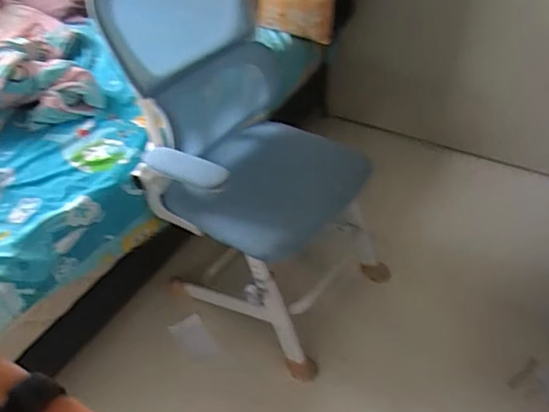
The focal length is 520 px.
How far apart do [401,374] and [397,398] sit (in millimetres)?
71

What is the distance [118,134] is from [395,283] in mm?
954

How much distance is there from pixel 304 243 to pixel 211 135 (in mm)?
385

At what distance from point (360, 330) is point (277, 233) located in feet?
1.687

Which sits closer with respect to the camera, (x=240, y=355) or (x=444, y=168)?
(x=240, y=355)

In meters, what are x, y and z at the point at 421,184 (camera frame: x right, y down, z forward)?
(0.567, -0.088, 2.057)

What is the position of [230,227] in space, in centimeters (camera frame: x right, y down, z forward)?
(-10.9, 5.0, 128.6)

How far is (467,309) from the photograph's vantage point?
62.62 inches

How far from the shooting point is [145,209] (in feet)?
4.460

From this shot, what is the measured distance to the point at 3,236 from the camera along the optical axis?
115.0 centimetres

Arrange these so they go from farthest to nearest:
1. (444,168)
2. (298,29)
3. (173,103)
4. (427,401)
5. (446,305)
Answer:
(444,168) > (298,29) > (446,305) > (427,401) > (173,103)

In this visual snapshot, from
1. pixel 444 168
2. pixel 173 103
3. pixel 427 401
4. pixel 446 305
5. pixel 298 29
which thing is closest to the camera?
pixel 173 103

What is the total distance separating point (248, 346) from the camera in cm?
155.8

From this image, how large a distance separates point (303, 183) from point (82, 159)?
610mm

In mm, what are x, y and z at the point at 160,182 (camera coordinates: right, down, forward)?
(-286, -61, 1295)

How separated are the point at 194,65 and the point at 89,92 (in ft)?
1.258

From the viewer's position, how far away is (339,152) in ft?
4.968

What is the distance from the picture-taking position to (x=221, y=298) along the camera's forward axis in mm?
1536

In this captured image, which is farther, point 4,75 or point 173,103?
point 4,75

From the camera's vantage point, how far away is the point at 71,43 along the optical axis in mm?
1818

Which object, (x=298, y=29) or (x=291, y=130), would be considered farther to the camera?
(x=298, y=29)

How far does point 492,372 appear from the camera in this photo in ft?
4.758

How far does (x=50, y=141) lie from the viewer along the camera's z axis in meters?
1.400
